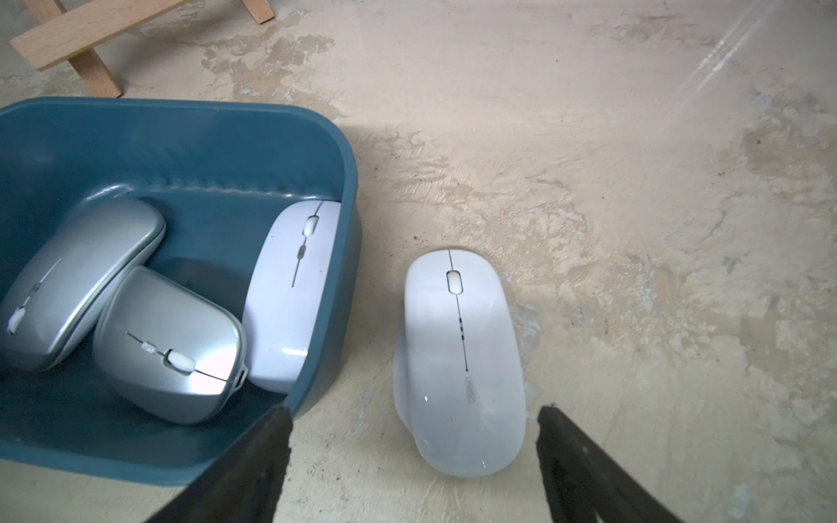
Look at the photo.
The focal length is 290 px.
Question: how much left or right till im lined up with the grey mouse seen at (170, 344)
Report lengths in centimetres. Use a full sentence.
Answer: Compared with the fingertips, the grey mouse seen at (170, 344) sits off to the side by 13.0 cm left.

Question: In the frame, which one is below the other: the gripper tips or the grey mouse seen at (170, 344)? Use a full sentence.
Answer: In the frame, the gripper tips are below the grey mouse seen at (170, 344).

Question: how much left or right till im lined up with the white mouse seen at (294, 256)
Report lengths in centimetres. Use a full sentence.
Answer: Compared with the fingertips, the white mouse seen at (294, 256) sits off to the side by 7.1 cm left.

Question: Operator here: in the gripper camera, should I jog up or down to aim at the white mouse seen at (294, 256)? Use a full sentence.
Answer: In the wrist camera image, pointing straight at the white mouse seen at (294, 256) requires the gripper to move up.

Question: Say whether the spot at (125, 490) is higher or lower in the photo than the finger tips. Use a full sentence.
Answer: The spot at (125, 490) is lower in the photo.

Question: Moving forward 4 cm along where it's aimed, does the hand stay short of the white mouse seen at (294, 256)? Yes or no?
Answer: yes

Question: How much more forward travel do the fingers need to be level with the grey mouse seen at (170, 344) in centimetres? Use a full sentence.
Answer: The along-axis distance from the fingertips to the grey mouse seen at (170, 344) works out to 5.7 cm.

